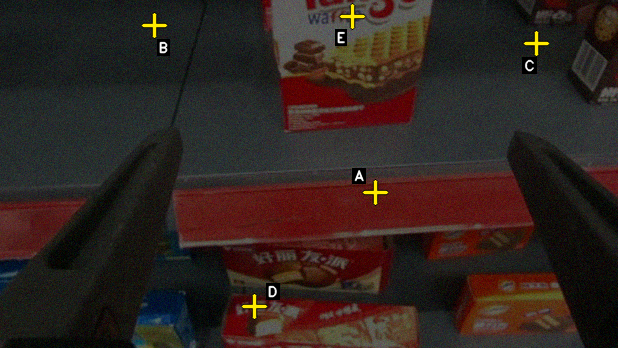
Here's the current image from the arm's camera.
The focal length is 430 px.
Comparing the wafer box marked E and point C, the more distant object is point C.
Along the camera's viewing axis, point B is 17in out.
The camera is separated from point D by 20in.
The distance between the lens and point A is 11in.
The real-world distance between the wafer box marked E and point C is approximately 9in.
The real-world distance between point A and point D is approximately 12in.
